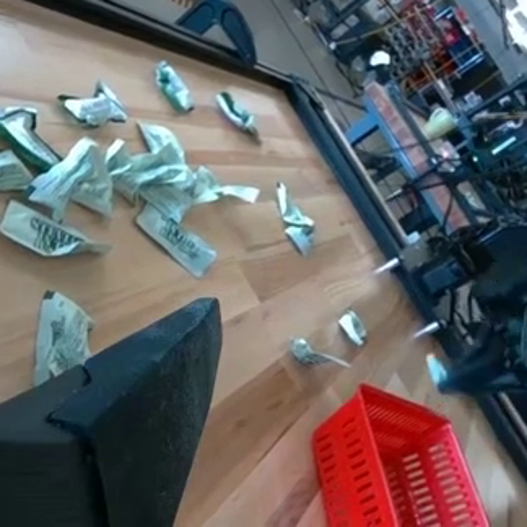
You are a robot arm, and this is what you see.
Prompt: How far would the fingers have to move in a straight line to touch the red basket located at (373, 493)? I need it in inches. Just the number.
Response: 10.2

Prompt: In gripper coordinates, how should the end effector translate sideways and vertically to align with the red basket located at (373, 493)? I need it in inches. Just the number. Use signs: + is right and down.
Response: (0.6, 8.1)

